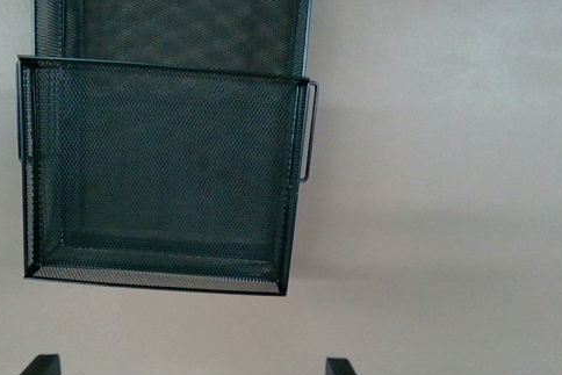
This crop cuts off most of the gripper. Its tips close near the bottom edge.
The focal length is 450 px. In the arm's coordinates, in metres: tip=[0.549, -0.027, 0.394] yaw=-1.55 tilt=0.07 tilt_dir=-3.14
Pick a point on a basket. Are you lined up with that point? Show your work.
Basket: at (166, 95)
Where the gripper would land: (215, 195)
Gap right in the picture ≈ -0.056 m
Gap up in the picture ≈ 0.119 m
Picture right, in the arm's axes = (cos(yaw), sin(yaw)) = (cos(-1.55), sin(-1.55)) = (0.021, -1.000)
Picture up, in the arm's axes = (-sin(yaw), cos(yaw)) = (1.000, 0.021)
Move = gap right * picture right + gap up * picture up = -0.056 * (0.021, -1.000) + 0.119 * (1.000, 0.021) = (0.118, 0.058) m
New position = tip + move = (0.549, -0.027) + (0.118, 0.058) = (0.667, 0.031) m
Distance to move = sqrt(0.118^2 + 0.058^2) = 0.131 m
Lined up (within 0.02 m)? 0.131 >= 0.02, so no
